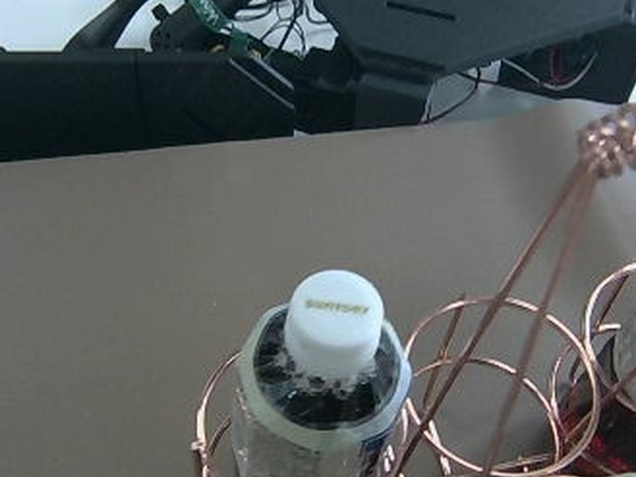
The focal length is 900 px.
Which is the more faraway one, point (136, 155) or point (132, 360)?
point (136, 155)
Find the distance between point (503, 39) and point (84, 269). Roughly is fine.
13 inches
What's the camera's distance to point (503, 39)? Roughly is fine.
26 inches
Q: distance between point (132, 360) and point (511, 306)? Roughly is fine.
9 inches
